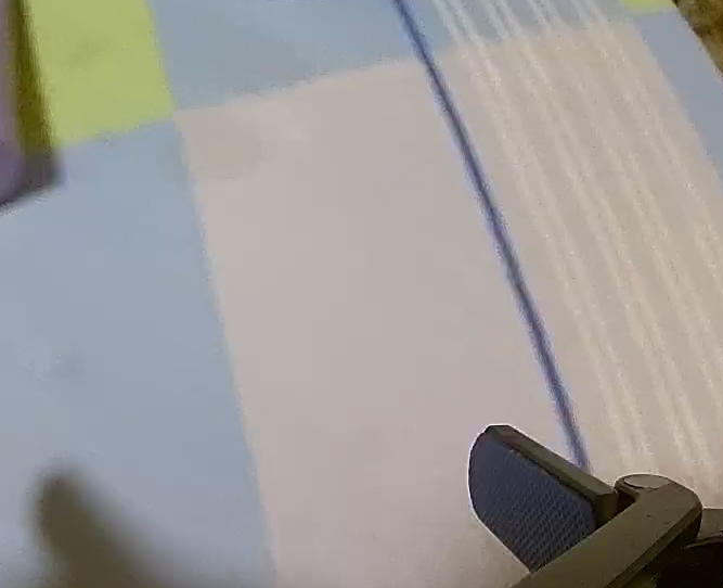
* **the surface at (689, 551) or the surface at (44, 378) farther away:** the surface at (44, 378)
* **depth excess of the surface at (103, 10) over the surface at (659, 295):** 3 centimetres
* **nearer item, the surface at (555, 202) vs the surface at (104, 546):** the surface at (104, 546)
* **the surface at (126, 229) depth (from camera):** 21 centimetres
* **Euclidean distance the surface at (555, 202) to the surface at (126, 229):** 12 centimetres
